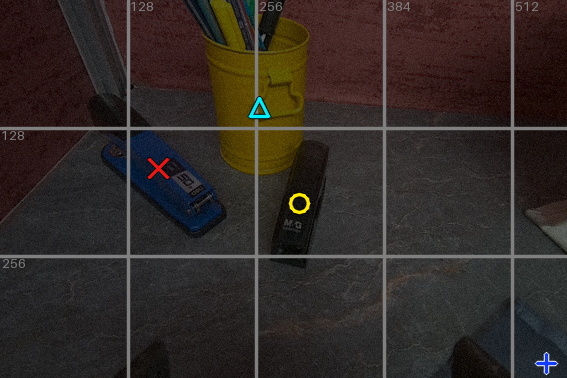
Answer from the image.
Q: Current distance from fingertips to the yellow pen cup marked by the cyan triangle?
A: approx. 0.195m
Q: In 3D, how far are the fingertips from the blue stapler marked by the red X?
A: approx. 0.190m
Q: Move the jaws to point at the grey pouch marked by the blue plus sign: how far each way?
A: right: 0.158m / down: 0.095m
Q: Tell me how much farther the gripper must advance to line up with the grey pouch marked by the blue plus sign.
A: approx. 0.060m
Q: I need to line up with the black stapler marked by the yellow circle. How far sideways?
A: left: 0.009m
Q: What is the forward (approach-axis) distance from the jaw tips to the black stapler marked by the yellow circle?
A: approx. 0.129m
